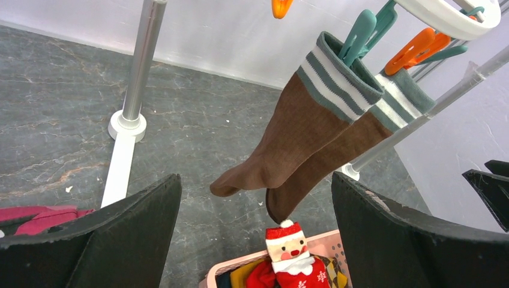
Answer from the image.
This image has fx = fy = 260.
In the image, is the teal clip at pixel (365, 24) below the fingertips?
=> No.
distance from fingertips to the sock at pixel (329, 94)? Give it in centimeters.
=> 13 centimeters.
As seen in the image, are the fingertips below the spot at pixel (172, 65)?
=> Yes.
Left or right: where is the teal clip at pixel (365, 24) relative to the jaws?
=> Right.
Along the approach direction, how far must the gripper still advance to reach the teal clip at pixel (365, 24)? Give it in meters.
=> 0.11 meters.
